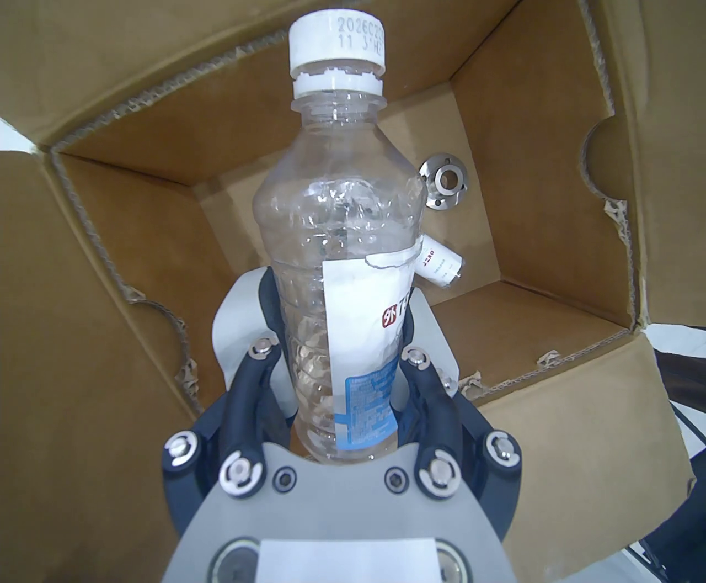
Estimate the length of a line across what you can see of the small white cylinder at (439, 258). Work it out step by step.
True size ~ 3.7 cm
Opposite edges: (427, 279), (446, 246)
Apparent size = sqrt((446 - 427)**2 + (279 - 246)**2) = 38 px
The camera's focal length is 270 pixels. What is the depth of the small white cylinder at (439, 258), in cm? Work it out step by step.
Depth = focal length * true size / apparent size = 270 * 3.7 / 38 = 26.3 cm
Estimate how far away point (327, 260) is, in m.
0.085
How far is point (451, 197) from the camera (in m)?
0.274
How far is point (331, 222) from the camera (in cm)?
8.1
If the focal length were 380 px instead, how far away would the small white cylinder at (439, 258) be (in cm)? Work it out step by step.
Depth = focal length * true size / apparent size = 380 * 3.7 / 38 = 37.0 cm
